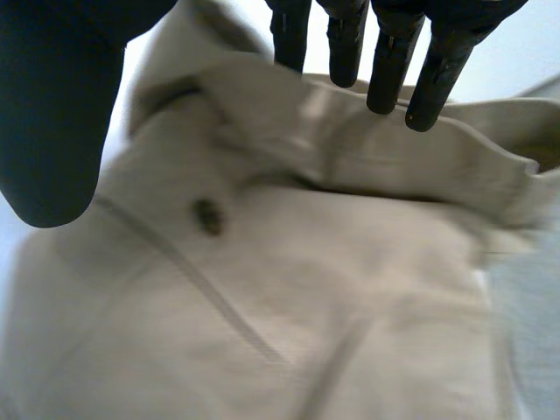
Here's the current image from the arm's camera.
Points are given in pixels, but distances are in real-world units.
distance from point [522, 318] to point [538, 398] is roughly 5.1 inches
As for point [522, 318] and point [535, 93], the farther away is point [535, 93].
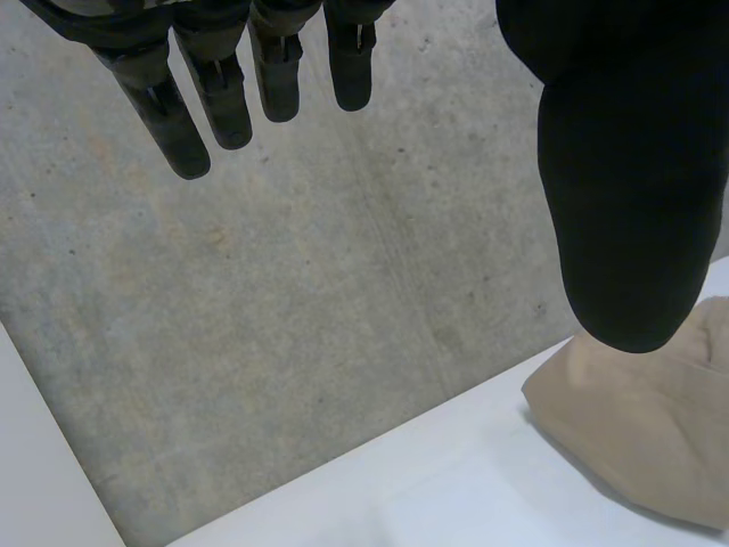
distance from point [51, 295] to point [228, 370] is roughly 10.8 inches
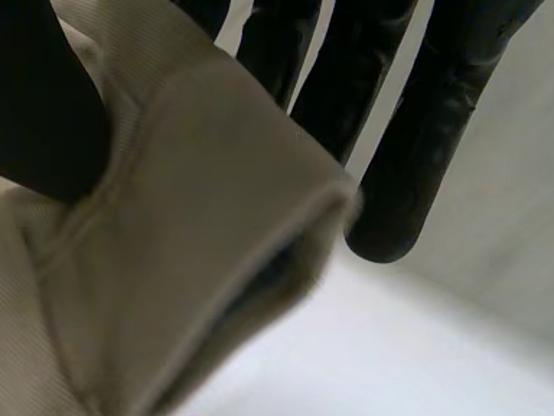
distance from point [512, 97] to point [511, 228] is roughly 5.0 inches
